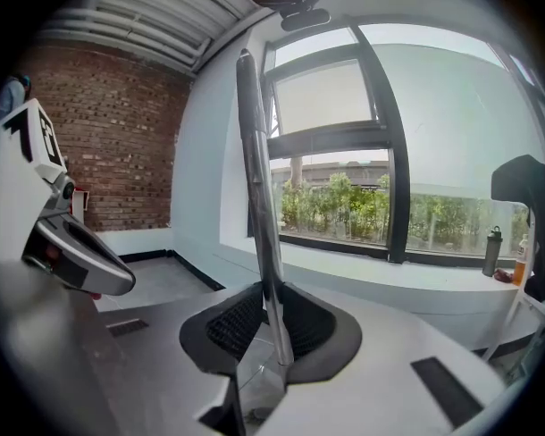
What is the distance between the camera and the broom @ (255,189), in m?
I'd say 0.11 metres.
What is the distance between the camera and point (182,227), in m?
I'd say 1.15 metres.
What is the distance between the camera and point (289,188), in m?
I'd say 0.94 metres.
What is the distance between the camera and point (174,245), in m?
I'd say 1.33 metres.
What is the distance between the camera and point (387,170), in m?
I'd say 0.59 metres.
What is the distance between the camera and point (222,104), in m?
I'd say 0.82 metres.
